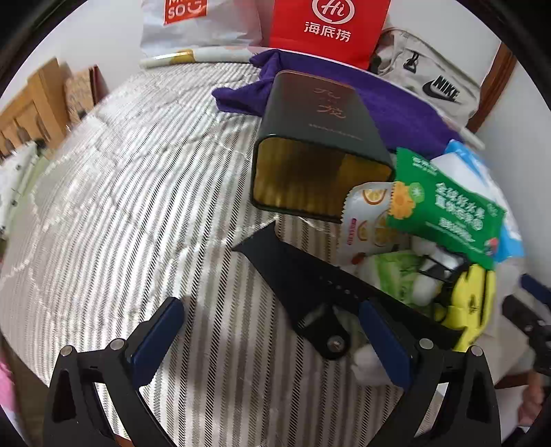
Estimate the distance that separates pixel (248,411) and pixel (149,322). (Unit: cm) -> 7.3 centimetres
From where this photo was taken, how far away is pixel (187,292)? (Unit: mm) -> 115 millimetres
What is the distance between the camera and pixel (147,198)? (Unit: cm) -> 13.9 centimetres
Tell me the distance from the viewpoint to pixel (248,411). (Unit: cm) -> 8.9 centimetres
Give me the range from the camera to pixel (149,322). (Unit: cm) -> 7.9 centimetres
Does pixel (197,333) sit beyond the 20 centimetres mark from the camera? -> no
